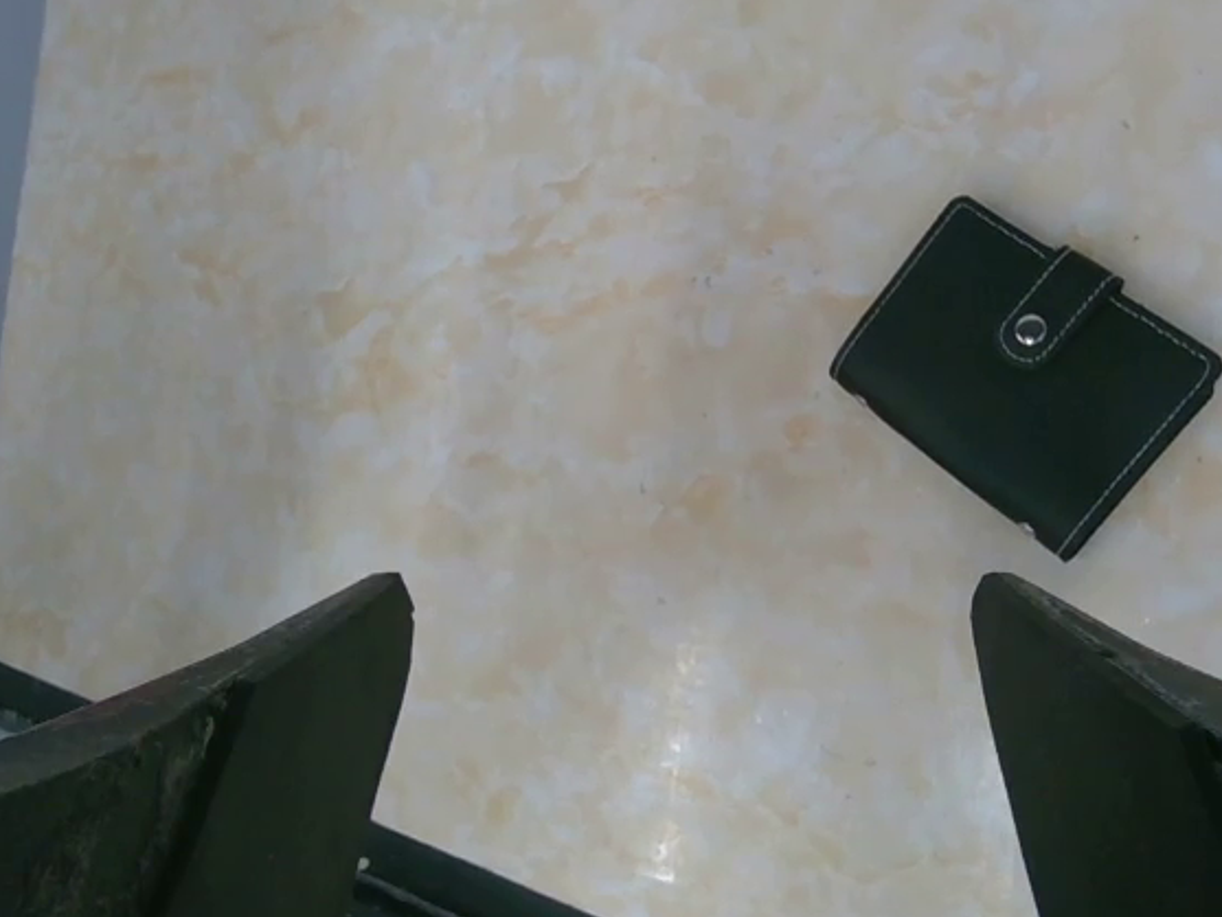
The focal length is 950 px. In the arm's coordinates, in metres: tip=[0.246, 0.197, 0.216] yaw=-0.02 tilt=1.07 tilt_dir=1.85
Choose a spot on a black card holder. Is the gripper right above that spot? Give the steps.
Black card holder: pixel (1021, 369)
Where the gripper would land: (977, 586)
Offset right in the image ≈ 0.021 m
Offset up in the image ≈ 0.070 m
Image right, in the arm's axes = (cos(yaw), sin(yaw)) = (cos(-0.02), sin(-0.02)) = (1.000, -0.020)
Image up, in the arm's axes = (-sin(yaw), cos(yaw)) = (0.020, 1.000)
Move = offset right * image right + offset up * image up = 0.021 * (1.000, -0.020) + 0.070 * (0.020, 1.000) = (0.022, 0.070) m
New position = tip + move = (0.246, 0.197) + (0.022, 0.070) = (0.268, 0.267) m
Distance to move = sqrt(0.022^2 + 0.070^2) = 0.073 m
Lined up (within 0.02 m)? 0.073 >= 0.02, so no
